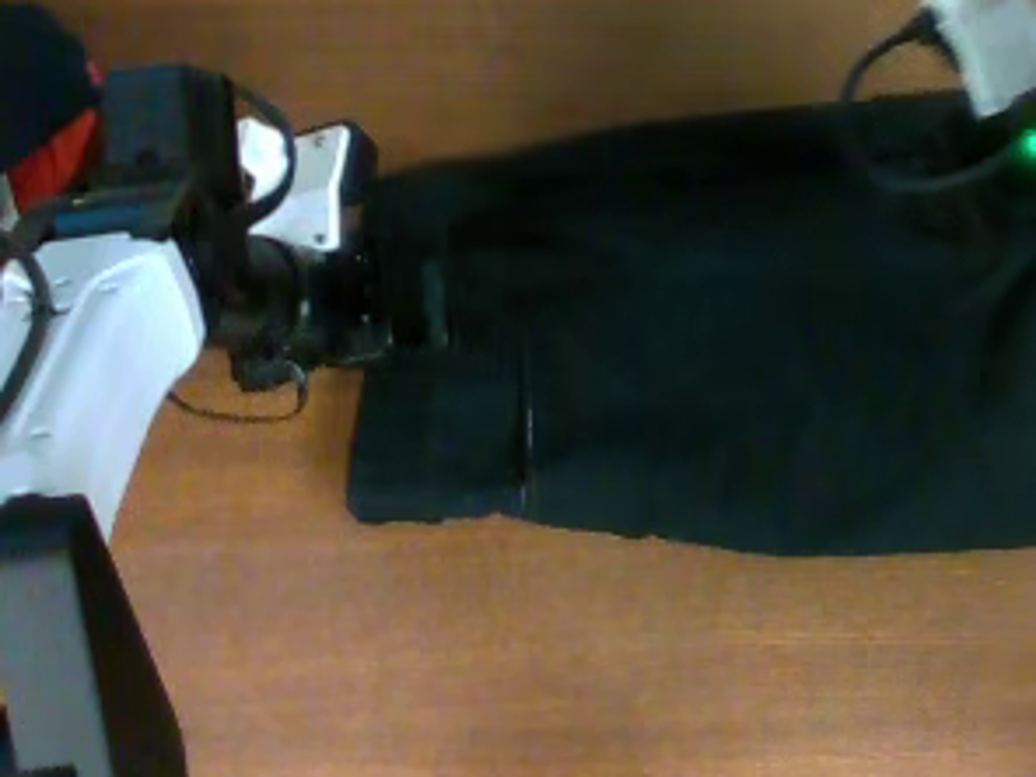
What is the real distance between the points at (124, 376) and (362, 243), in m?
0.240
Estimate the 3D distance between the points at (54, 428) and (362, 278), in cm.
29.3
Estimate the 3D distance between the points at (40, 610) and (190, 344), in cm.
19.2
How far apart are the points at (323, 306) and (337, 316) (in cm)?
1.2
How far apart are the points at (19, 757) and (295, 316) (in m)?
0.336
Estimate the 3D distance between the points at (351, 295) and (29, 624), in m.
0.360
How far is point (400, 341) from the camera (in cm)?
80.1
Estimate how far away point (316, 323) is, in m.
0.786
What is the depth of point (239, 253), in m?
0.700
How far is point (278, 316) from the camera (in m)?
0.760
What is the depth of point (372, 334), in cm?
79.5
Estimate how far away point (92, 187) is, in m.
0.707
